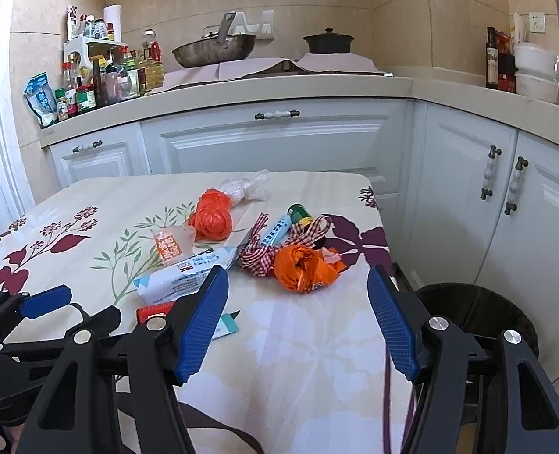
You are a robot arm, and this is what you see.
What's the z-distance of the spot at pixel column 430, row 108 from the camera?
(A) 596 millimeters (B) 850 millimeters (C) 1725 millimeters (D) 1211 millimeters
(A)
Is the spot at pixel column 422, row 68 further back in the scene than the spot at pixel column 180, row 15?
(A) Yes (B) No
(B)
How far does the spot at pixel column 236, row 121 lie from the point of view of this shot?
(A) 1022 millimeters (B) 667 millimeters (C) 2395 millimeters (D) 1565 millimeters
(B)
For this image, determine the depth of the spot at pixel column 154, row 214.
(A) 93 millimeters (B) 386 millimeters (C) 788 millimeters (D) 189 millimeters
(B)
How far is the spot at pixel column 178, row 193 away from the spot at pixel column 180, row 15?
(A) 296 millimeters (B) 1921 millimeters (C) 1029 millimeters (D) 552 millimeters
(C)
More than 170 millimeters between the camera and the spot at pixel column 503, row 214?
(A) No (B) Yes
(B)
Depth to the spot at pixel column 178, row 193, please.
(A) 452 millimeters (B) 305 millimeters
(A)
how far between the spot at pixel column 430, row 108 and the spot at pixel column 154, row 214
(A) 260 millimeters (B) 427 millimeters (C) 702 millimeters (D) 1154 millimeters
(C)
